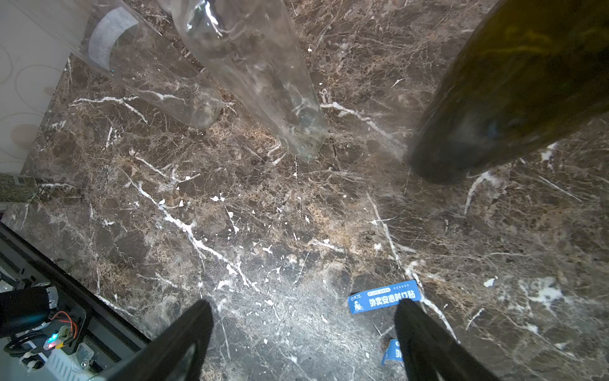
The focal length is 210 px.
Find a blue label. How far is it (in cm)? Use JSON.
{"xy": [385, 297], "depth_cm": 24.4}
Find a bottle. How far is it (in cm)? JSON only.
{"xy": [523, 88], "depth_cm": 9.7}
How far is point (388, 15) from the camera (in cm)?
29.4
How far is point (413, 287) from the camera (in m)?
0.237
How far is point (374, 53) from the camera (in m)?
0.291
